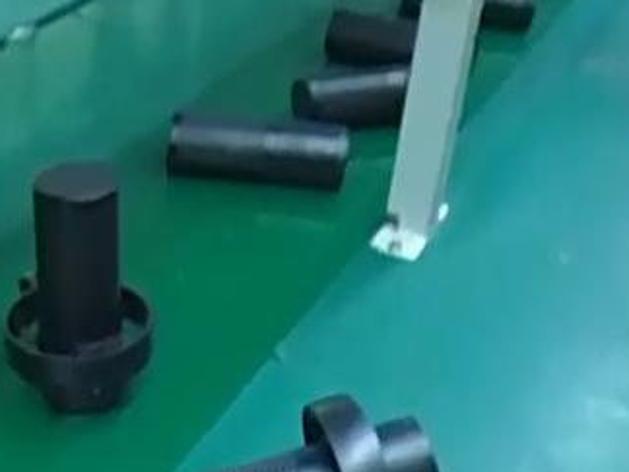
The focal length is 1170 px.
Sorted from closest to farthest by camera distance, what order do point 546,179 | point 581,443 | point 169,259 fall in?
point 581,443, point 169,259, point 546,179

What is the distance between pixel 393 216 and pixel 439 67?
5.23 inches

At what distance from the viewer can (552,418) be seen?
2.837 ft

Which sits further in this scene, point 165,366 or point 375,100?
point 375,100

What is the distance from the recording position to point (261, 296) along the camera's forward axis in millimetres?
1076

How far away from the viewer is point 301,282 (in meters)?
1.09

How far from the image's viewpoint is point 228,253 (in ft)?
3.43

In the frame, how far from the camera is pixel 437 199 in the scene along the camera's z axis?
103.3 cm

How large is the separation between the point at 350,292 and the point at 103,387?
0.829 ft

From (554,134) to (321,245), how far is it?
40.5 cm

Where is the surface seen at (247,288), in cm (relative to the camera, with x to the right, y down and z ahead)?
(-6.1, 4.8, 106.7)

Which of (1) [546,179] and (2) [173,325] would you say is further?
(1) [546,179]

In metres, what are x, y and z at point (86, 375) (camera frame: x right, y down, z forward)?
(-0.148, 0.091, 0.751)

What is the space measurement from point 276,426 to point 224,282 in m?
0.20

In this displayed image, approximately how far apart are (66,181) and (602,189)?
0.69m

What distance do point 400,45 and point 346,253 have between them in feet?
1.25

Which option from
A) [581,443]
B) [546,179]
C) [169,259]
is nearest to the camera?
[581,443]

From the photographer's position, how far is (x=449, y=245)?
3.404ft

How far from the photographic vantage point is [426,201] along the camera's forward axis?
1028 mm

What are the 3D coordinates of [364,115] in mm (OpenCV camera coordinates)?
(56, -136, 1326)

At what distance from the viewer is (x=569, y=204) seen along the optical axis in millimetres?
1192

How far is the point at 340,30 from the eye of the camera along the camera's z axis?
1.38 metres
